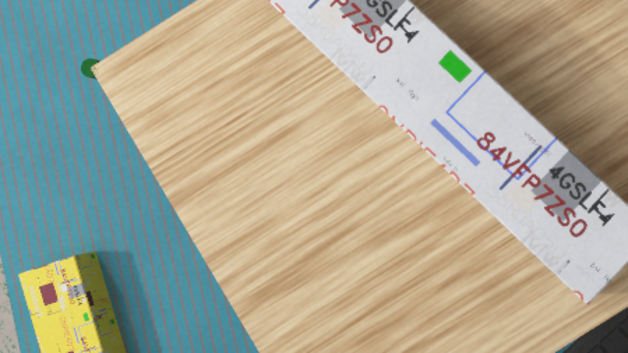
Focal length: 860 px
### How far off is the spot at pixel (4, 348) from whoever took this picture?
Approximately 160.0 cm.

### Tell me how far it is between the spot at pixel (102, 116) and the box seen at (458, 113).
Approximately 39.7 cm.

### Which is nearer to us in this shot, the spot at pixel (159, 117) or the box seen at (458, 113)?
The box seen at (458, 113).

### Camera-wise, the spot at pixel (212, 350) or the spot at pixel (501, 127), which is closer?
The spot at pixel (501, 127).

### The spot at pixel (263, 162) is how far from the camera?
Approximately 41.9 cm.

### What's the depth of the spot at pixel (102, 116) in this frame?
Approximately 69.2 cm.

